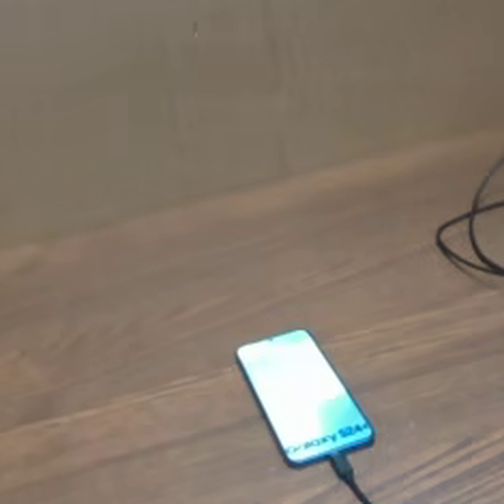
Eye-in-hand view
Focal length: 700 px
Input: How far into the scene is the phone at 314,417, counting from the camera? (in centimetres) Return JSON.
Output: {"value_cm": 59}
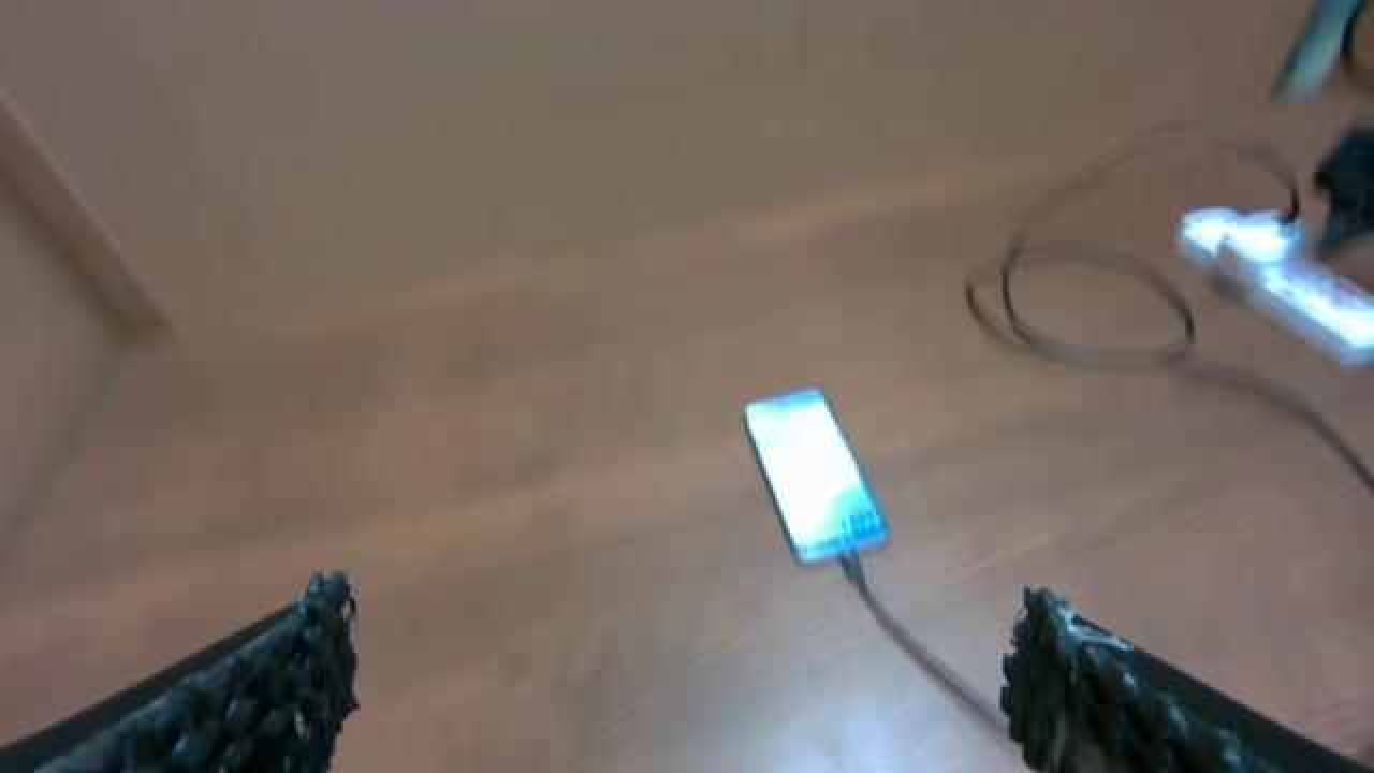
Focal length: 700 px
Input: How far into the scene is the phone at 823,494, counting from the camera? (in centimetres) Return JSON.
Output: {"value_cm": 57}
